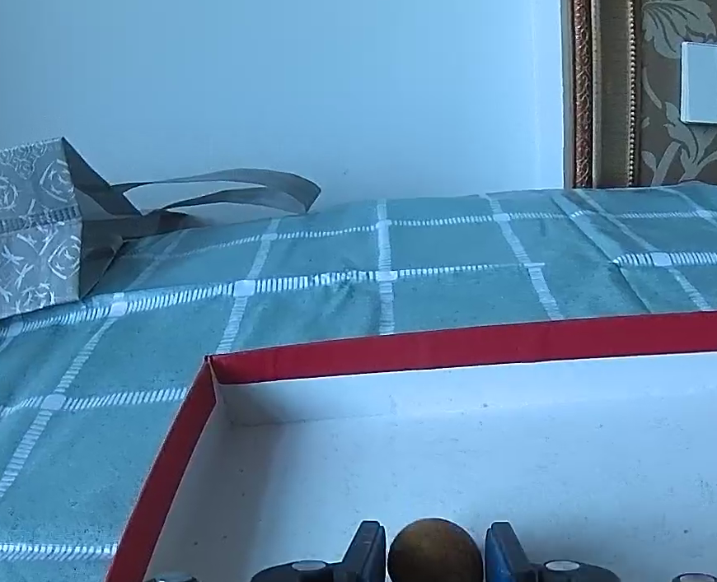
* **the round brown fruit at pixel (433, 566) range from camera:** 12.9 cm
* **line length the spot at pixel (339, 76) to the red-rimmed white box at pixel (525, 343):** 44.8 cm
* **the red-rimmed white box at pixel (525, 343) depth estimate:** 23.5 cm
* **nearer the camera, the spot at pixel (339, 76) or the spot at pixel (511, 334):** The spot at pixel (511, 334)
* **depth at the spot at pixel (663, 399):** 22.3 cm
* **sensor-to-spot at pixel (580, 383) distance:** 23.2 cm
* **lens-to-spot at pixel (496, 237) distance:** 42.9 cm
